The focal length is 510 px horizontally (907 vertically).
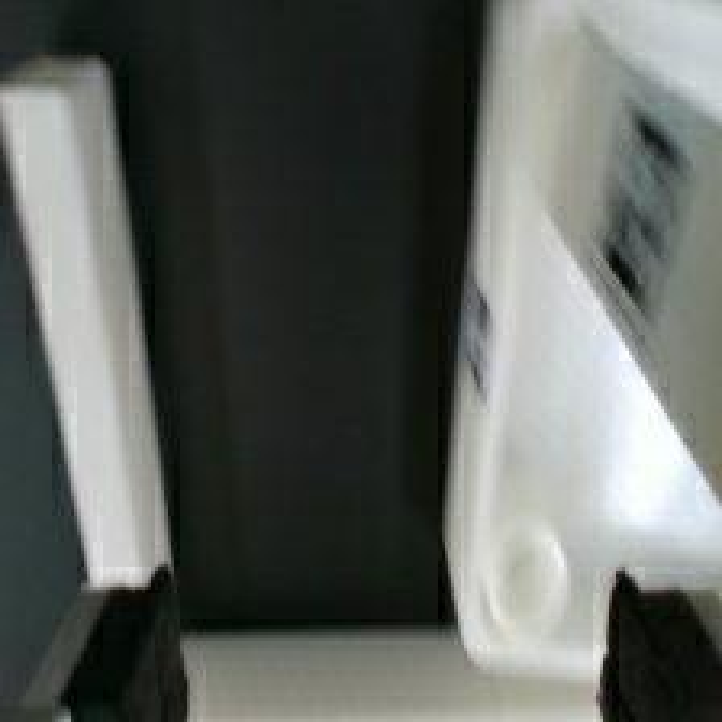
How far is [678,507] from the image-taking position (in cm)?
24.2

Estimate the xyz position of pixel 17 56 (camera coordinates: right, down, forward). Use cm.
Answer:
(-12.5, -6.1, 18.3)

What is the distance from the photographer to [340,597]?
0.257 meters

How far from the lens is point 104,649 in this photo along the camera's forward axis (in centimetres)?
7.1

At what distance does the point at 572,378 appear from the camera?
22.5 centimetres

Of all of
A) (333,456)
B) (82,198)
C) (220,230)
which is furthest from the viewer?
(333,456)

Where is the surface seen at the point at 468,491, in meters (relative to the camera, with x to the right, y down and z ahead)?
(0.045, 0.034, 0.223)

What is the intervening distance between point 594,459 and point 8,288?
256 mm

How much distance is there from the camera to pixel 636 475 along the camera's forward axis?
0.238 meters

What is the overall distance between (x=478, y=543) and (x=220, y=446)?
0.118 metres

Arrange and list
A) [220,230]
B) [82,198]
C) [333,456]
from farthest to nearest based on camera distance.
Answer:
[333,456] > [220,230] > [82,198]

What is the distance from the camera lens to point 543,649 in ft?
0.775

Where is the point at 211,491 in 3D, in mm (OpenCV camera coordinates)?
(-72, 36, 238)

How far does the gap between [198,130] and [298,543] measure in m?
0.117

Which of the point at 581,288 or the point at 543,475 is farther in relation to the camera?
the point at 543,475

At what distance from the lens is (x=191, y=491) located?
0.238 metres

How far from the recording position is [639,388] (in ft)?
0.743

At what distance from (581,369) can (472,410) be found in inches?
1.97

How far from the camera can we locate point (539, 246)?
0.675 ft

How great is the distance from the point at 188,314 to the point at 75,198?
48 mm

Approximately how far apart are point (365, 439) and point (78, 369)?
4.65 inches

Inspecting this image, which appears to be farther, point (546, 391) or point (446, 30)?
point (546, 391)

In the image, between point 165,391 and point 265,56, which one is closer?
point 265,56
